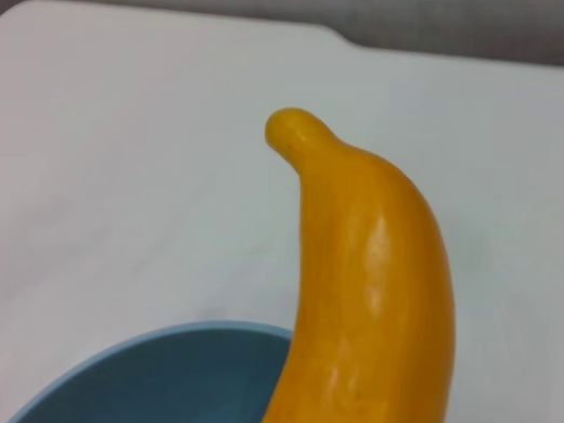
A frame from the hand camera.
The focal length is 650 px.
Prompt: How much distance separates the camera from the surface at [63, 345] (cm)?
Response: 39.3 cm

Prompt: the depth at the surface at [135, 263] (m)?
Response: 0.433 m

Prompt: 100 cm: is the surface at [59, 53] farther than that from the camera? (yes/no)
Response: No

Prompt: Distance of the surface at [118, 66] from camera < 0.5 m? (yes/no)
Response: No

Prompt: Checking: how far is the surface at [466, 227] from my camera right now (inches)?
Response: 15.3 in

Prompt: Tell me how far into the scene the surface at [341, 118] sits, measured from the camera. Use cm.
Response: 49.8 cm

